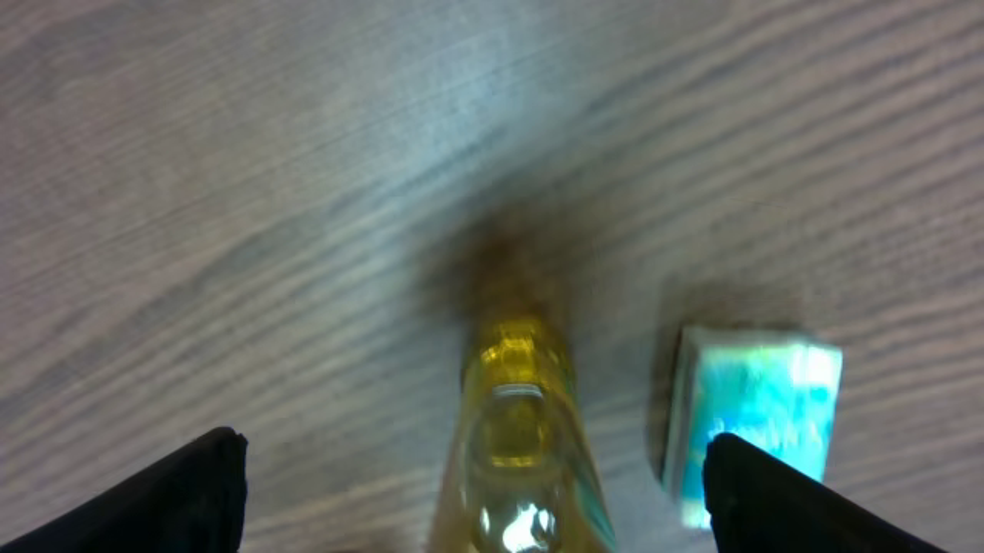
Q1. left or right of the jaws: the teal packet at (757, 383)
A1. right

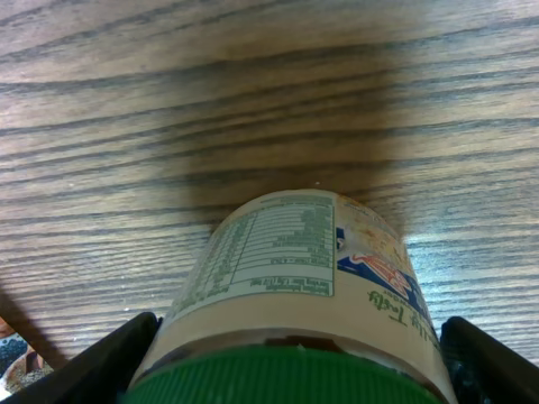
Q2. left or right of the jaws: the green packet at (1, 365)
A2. left

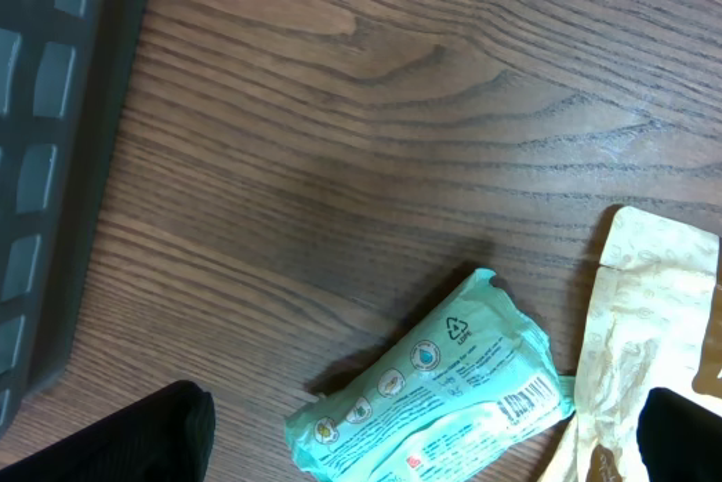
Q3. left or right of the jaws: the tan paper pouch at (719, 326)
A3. right

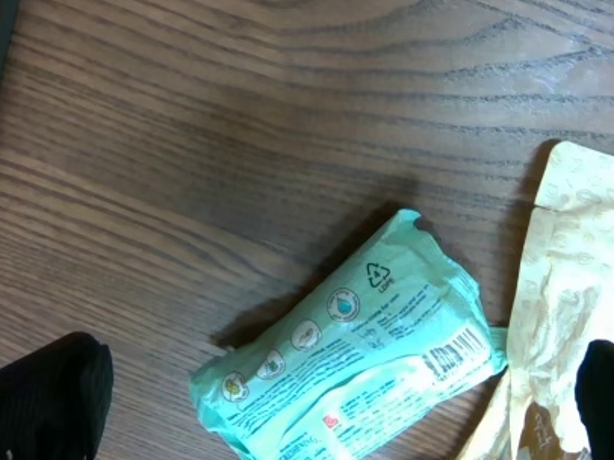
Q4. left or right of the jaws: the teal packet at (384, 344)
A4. right

